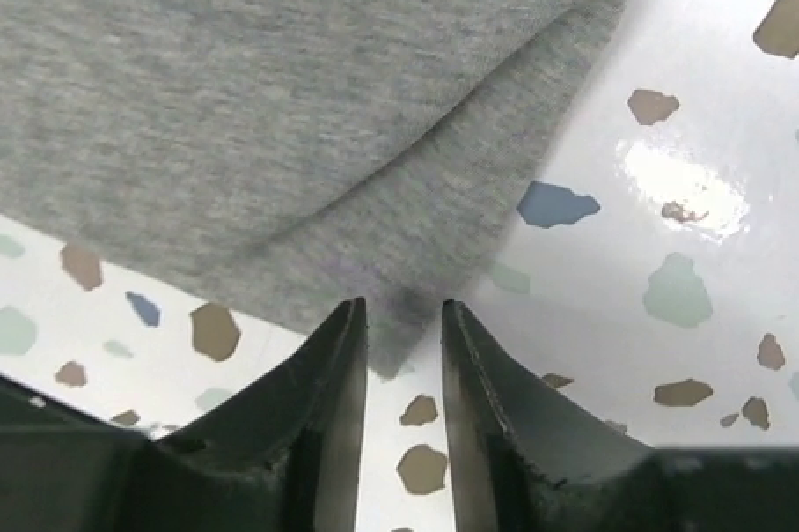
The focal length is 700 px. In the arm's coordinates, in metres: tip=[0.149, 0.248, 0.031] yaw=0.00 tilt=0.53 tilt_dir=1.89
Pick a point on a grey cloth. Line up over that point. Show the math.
Grey cloth: pixel (263, 51)
Spot straight below the gripper: (418, 276)
Error right in the image: about -0.035 m
Error up in the image: about 0.053 m
Image right, in the arm's axes = (cos(yaw), sin(yaw)) = (cos(0.00), sin(0.00)) = (1.000, 0.000)
Image up, in the arm's axes = (-sin(yaw), cos(yaw)) = (0.000, 1.000)
Move = error right * image right + error up * image up = -0.035 * (1.000, 0.000) + 0.053 * (0.000, 1.000) = (-0.035, 0.053) m
New position = tip + move = (0.149, 0.248) + (-0.035, 0.053) = (0.114, 0.301) m
Length of the move = sqrt((-0.035)^2 + 0.053^2) = 0.064 m
Lined up already (within 0.02 m)? 0.064 >= 0.02, so no
